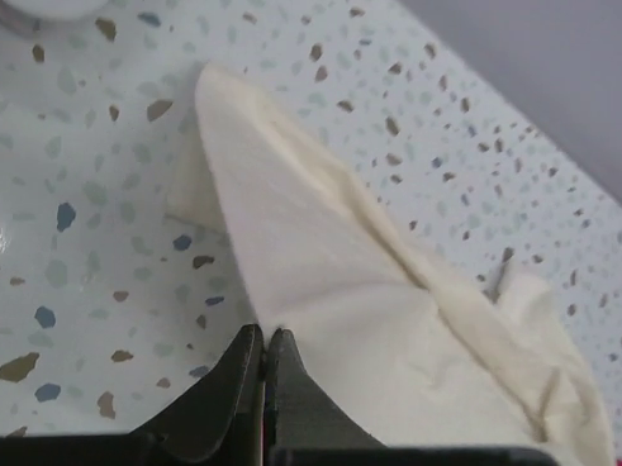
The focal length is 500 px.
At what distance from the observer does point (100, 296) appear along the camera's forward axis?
354 mm

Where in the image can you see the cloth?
(337, 279)

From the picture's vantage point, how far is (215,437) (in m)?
0.070

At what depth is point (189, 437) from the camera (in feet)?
0.230

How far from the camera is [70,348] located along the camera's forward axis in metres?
0.337

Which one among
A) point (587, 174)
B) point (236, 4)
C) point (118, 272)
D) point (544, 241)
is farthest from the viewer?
point (587, 174)

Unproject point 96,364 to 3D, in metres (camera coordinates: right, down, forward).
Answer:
(-0.154, 0.094, 0.345)

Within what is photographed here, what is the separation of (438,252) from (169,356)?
12.22 inches

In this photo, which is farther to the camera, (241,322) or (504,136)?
(504,136)

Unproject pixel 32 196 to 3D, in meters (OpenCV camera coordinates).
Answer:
(-0.198, -0.026, 0.343)

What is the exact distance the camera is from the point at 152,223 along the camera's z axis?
0.385 metres

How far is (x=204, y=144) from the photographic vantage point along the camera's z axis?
1.315 feet

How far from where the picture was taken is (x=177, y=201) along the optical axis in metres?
0.399

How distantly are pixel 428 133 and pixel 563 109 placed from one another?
24.6 cm

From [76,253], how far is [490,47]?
1.796 feet

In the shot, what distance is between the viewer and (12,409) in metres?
0.312

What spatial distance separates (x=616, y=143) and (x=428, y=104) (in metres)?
0.324

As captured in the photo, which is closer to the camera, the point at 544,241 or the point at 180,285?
the point at 180,285
